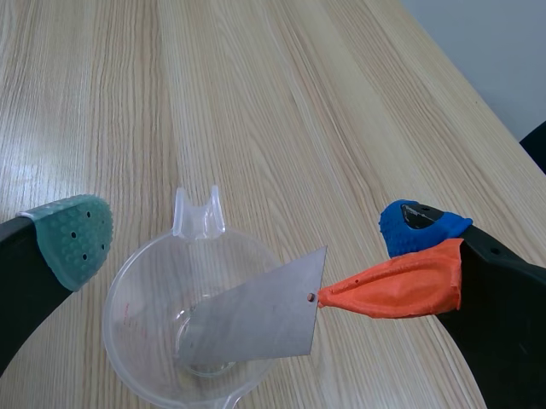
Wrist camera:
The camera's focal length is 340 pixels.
The spot at [288, 140] from the spot at [182, 304], distance in cm?
20.0 cm

What distance separates the spot at [72, 247] from the spot at [363, 237] in cm?
25.2 cm

Estimate the distance between the camera and the spot at [429, 303]. (in cm)
8.3 cm

Which is farther away in this picture, the spot at [72, 247] or the spot at [288, 140]?
the spot at [288, 140]

How far into the scene is the spot at [456, 250], counting from the camera in cm?
8.3 cm

